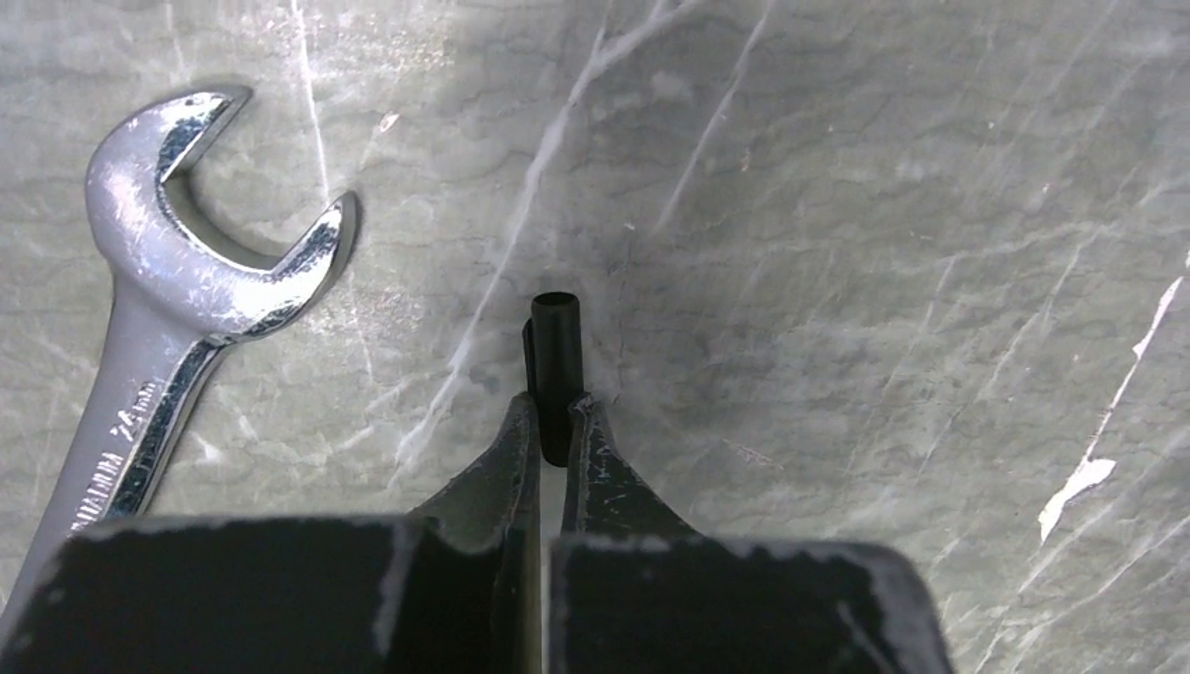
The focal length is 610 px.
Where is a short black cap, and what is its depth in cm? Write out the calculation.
Pixel: (555, 339)
Edge pixels: (528, 381), (583, 378)
Size in pixels = √((583 - 528)² + (381 - 378)²) = 55 px
True size ≈ 1.3 cm
Depth = focal length · true size / size in pixels = 610 · 1.3 / 55 = 14.4 cm
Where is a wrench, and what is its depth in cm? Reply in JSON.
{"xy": [169, 330], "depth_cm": 12.9}
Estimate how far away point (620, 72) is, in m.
0.12
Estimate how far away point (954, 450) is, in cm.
17.3
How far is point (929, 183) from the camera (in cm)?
14.1
